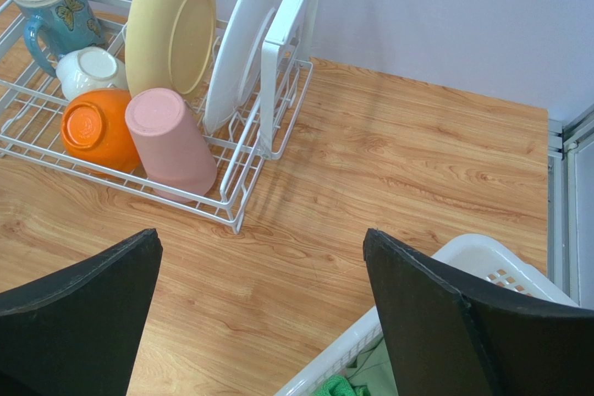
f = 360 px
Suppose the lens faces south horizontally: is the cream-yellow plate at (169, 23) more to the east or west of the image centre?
East
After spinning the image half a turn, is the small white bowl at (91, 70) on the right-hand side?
Yes
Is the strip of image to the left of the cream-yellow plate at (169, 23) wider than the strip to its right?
No
